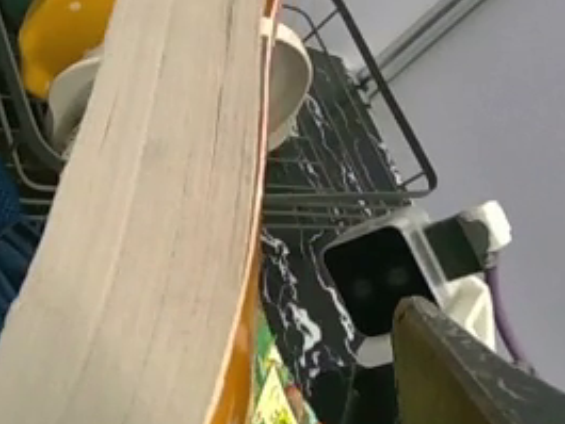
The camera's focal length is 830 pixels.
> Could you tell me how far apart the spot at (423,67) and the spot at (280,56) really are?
51.1 centimetres.
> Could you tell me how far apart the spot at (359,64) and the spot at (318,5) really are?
15.0 centimetres.
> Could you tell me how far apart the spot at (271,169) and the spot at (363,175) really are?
14.9 centimetres.
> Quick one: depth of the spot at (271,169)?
78.7 centimetres.
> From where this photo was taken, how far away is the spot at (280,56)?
54.8 centimetres.
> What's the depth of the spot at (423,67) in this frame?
102.3 centimetres.
